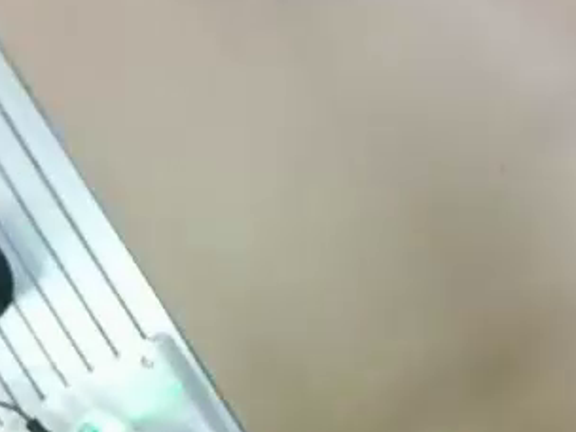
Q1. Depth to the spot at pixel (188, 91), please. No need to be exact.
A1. roughly 33 cm

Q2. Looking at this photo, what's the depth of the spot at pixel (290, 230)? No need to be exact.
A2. roughly 33 cm

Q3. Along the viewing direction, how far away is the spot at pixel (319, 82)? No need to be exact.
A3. roughly 32 cm

